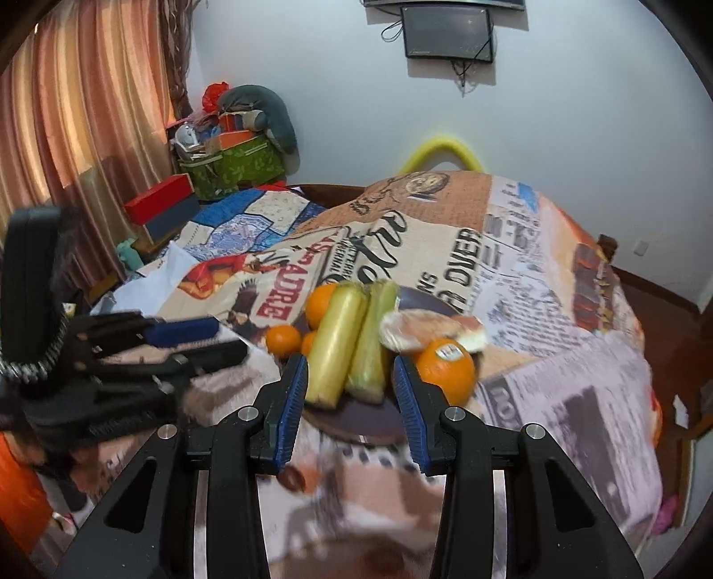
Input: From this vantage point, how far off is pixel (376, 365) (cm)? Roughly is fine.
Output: 22 cm
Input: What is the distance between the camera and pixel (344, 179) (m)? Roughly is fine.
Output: 1.55 m
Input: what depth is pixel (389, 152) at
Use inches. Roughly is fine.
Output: 52 in
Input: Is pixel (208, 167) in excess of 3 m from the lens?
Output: nope
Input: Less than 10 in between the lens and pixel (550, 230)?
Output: nope
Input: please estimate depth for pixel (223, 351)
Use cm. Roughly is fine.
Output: 15 cm
